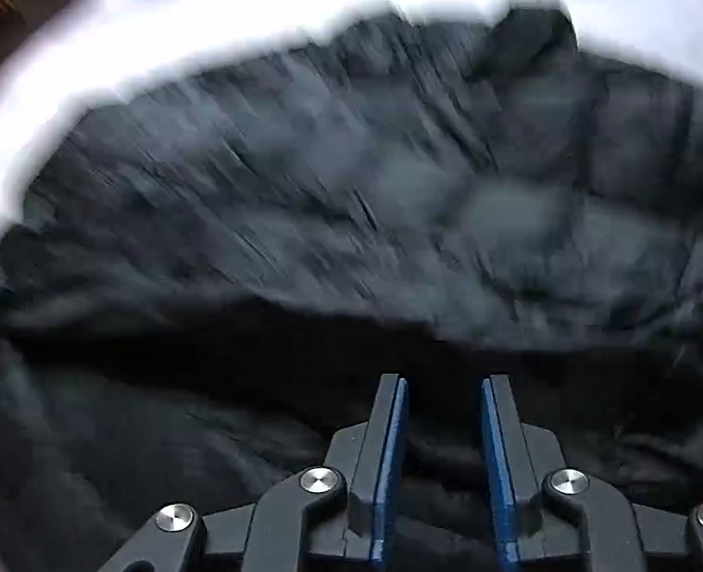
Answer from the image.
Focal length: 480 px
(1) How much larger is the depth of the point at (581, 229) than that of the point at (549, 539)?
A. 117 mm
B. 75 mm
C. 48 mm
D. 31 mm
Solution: A
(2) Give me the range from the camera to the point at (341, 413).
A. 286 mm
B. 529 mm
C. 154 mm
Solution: C
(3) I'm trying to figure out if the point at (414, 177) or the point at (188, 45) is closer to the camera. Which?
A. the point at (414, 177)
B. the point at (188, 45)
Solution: A
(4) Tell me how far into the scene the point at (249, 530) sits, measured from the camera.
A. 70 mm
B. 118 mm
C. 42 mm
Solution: A
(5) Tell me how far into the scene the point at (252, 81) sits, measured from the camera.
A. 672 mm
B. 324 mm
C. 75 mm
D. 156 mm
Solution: B
